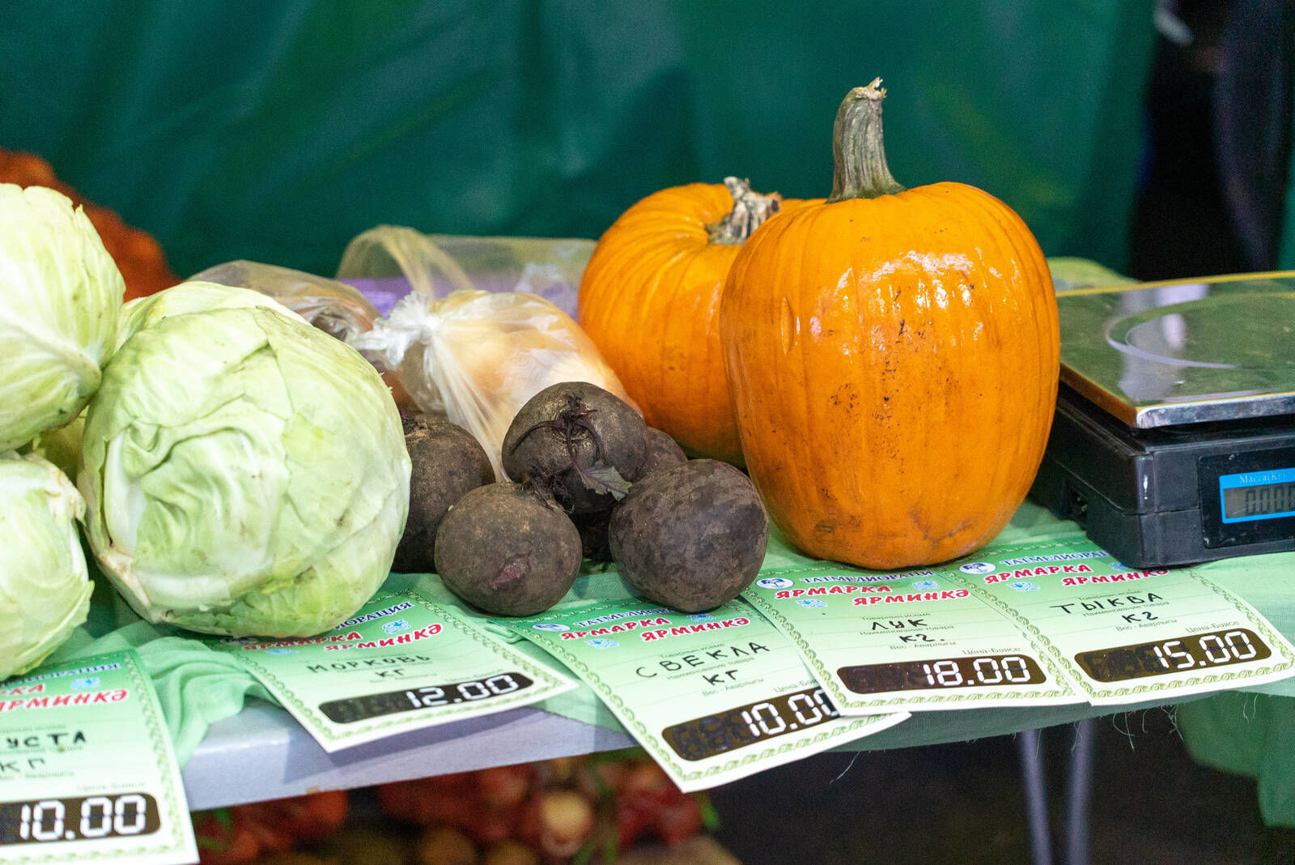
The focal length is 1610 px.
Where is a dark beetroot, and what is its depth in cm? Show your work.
Location: (690, 535)
Endpoints: (617, 564), (763, 506)
Apparent size = sqrt((763 - 617)^2 + (564 - 506)^2) = 157 px
True size: about 9.0 cm
Distance from the camera = focal length * true size / apparent size = 1610 * 9.0 / 157 = 92.3 cm
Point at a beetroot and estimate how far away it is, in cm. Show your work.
Location: (435, 484)
Endpoints: (412, 573), (452, 423)
Apparent size = sqrt((452 - 412)^2 + (573 - 423)^2) = 155 px
True size: about 9.4 cm
Distance from the camera = focal length * true size / apparent size = 1610 * 9.4 / 155 = 97.6 cm
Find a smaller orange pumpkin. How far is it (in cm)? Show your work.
Location: (673, 304)
Endpoints: (671, 436), (679, 188)
Apparent size = sqrt((679 - 671)^2 + (436 - 188)^2) = 248 px
True size: about 18.0 cm
Distance from the camera = focal length * true size / apparent size = 1610 * 18.0 / 248 = 116.9 cm
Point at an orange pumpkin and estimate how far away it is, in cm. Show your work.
Location: (891, 359)
Endpoints: (876, 83), (899, 564)
Apparent size = sqrt((899 - 876)^2 + (564 - 83)^2) = 482 px
True size: about 29.3 cm
Distance from the camera = focal length * true size / apparent size = 1610 * 29.3 / 482 = 97.9 cm
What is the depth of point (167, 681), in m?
0.85
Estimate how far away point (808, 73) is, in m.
1.47
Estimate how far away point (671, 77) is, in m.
1.45
